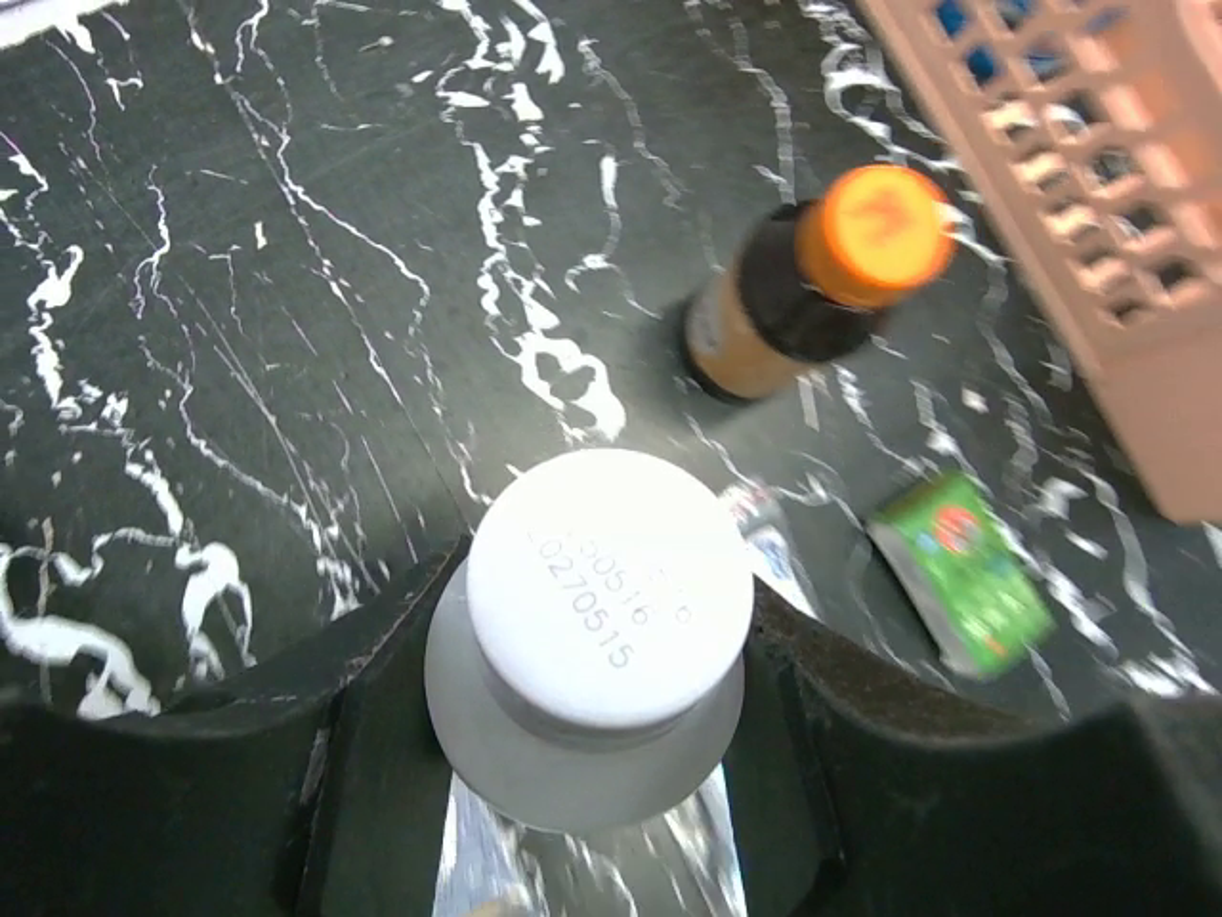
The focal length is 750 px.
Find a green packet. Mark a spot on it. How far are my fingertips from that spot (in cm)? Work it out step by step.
Where the fingertips would meet: at (587, 559), depth ~ 14.9 cm
Green packet: at (982, 610), depth ~ 24.3 cm
Forward = object depth - fingertip depth = 24.3 - 14.9 = 9.4 cm
Right of the fingertips ~ 12.8 cm
Down from the fingertips ~ 2.9 cm
Straight-line distance = sqrt(forward**2 + right**2 + down**2) = sqrt(9.4**2 + 12.8**2 + 2.9**2) = 16.1 cm
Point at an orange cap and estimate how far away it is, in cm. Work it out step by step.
Location: (871, 243)
Edges: (830, 190), (923, 283)
Span in the image = sqrt((923 - 830)**2 + (283 - 190)**2) = 132 px
Real span ~ 2.9 cm
Distance from the camera = focal length * real span / span in the image = 750 * 2.9 / 132 = 16.5 cm
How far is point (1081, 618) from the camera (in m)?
0.27
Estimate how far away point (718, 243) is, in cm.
26.5
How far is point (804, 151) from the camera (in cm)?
27.4
